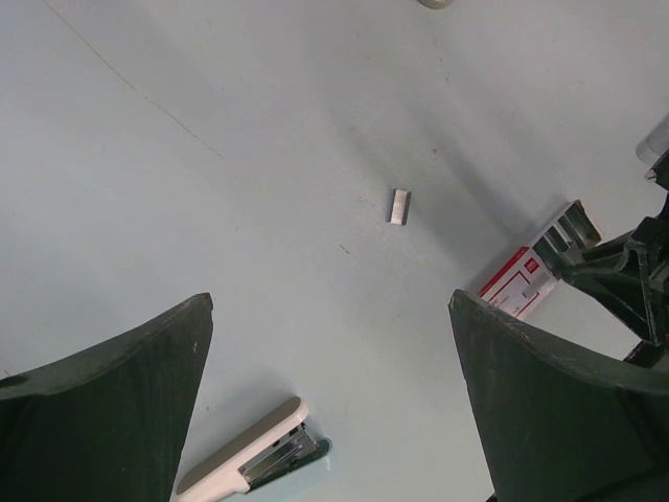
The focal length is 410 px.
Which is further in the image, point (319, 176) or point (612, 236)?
point (612, 236)

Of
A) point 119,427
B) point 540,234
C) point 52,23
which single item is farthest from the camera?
point 540,234

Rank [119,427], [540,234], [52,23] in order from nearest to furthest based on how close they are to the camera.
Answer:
1. [119,427]
2. [52,23]
3. [540,234]

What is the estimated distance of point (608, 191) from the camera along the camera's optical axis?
1.144 ft

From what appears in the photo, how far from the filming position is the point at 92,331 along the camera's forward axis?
283mm

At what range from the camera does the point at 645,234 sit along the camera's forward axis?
0.707 ft

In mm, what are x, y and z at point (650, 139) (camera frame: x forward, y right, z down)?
(181, 140, -51)

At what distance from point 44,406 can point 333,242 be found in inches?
9.90

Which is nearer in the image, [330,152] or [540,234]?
[330,152]

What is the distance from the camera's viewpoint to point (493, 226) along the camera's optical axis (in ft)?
1.09

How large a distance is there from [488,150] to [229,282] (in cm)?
22.9

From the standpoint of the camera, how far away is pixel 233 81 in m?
0.29

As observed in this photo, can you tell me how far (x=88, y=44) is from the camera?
0.912ft

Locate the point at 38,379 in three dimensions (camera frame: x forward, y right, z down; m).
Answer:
(0.078, -0.058, 0.024)

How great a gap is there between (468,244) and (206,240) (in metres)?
0.20

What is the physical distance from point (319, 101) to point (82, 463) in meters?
0.28

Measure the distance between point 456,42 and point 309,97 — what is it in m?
0.13

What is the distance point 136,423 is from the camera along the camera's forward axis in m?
0.09

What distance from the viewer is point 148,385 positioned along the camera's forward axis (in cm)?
9.9

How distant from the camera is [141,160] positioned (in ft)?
0.94

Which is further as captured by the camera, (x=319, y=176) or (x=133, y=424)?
(x=319, y=176)

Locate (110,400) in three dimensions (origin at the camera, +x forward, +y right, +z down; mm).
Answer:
(83, -46, 30)

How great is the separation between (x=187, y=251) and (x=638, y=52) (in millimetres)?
409
